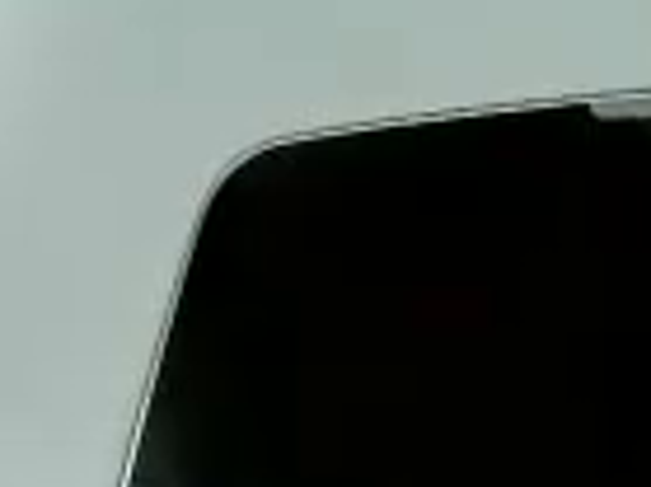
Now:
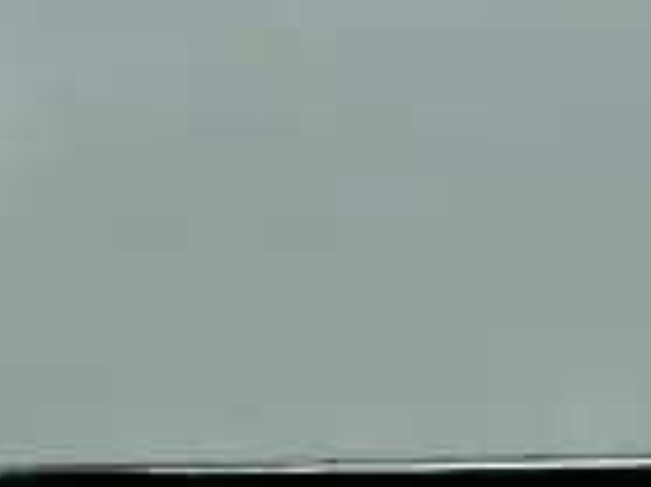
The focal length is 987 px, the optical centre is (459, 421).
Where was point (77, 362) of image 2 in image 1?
[350, 60]
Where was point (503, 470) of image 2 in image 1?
out of view
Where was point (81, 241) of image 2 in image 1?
out of view
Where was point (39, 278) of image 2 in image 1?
[295, 4]
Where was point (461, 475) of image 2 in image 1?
out of view
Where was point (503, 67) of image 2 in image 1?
out of view
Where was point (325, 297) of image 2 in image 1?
out of view
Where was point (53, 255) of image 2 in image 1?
out of view
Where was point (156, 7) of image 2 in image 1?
out of view
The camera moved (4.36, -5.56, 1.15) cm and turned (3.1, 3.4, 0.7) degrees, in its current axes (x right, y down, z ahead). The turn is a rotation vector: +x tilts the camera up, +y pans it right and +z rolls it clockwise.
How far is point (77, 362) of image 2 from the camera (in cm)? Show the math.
In image 1: (350, 60)
Lens distortion: too large to triangulate
Depth by eye: about 19.7 cm
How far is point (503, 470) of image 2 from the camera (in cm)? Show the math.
In image 1: out of view, so can't triangulate
Depth by eye: about 15.3 cm
